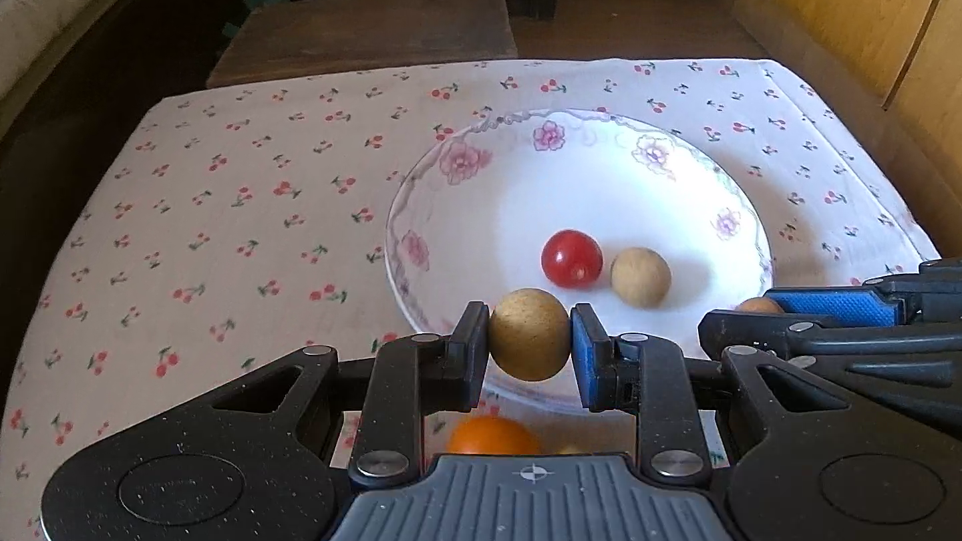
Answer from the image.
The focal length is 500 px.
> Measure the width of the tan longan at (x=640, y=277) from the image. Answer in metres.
It's about 0.03 m across.
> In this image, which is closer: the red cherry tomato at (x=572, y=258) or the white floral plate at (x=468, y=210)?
The red cherry tomato, I think.
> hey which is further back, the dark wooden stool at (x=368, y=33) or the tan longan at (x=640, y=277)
The dark wooden stool is farther.
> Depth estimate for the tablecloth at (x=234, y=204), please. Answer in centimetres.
Looks like 26 cm.
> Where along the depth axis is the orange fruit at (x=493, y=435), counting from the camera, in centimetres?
16 cm, roughly.
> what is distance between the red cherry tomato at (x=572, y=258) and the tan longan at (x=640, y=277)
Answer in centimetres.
3 cm
